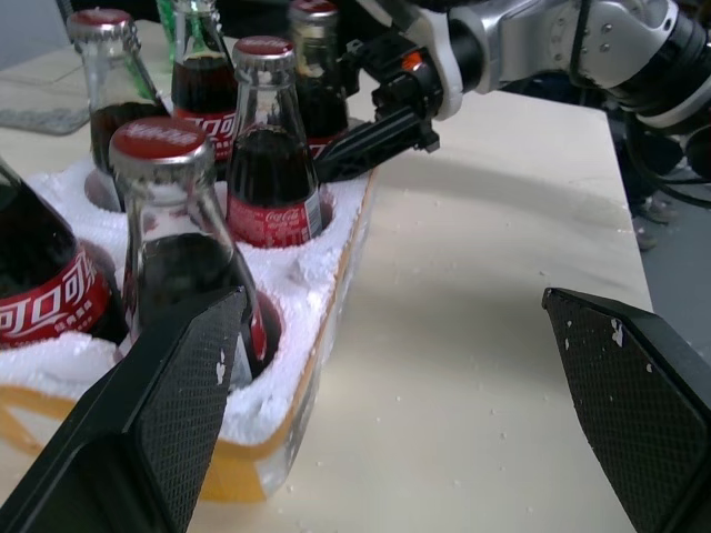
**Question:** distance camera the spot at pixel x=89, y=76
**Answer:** 20.7 cm

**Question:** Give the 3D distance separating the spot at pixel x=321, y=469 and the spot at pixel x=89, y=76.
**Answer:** 22.9 cm

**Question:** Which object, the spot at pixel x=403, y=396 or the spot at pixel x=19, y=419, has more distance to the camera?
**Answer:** the spot at pixel x=403, y=396

